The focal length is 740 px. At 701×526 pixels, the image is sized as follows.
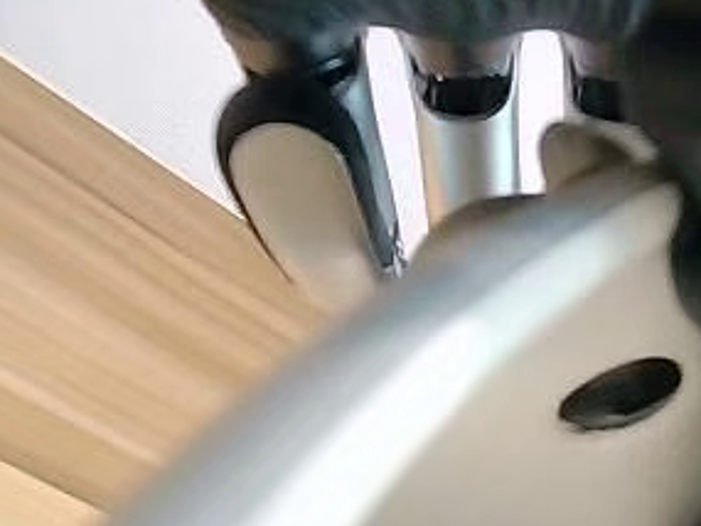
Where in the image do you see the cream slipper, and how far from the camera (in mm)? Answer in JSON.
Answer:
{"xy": [458, 497], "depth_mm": 79}

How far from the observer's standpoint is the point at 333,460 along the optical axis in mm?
52

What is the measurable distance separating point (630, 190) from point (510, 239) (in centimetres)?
1.2

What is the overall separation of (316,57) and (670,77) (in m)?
0.05

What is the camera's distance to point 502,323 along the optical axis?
0.199ft

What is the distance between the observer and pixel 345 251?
122mm

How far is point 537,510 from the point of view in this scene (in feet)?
0.27

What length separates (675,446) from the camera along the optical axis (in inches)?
2.90

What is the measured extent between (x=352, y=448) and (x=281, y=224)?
0.228 feet

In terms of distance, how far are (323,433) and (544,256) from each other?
0.02 meters

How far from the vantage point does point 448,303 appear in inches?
2.41

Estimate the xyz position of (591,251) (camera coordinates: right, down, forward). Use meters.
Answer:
(0.020, -0.001, 0.062)

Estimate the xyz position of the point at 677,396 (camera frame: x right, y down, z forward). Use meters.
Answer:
(0.033, 0.013, 0.070)

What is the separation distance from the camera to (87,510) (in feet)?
0.44

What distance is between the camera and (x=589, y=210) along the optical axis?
65 mm
